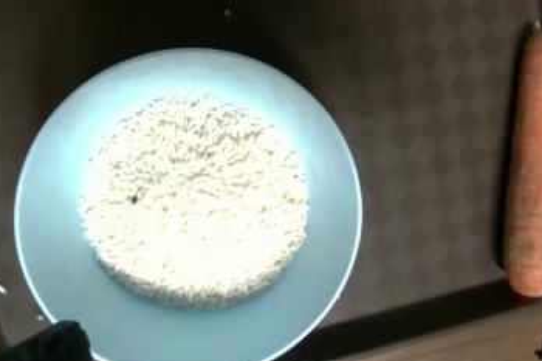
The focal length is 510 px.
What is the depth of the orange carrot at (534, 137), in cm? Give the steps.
Actual span ~ 13.0 cm
Opposite edges: (534, 28), (534, 296)
Span in pixels = 296 - 28 = 268 px
Distance = focal length * actual span / span in pixels = 510 * 13.0 / 268 = 24.7 cm
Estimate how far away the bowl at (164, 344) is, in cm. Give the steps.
Actual span ~ 11.9 cm
Opposite edges: (59, 105), (318, 322)
Span in pixels = sqrt((318 - 59)**2 + (322 - 105)**2) = 338 px
Distance = focal length * actual span / span in pixels = 510 * 11.9 / 338 = 18.0 cm
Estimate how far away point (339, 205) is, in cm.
20.3
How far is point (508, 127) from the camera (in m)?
0.25
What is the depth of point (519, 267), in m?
0.24
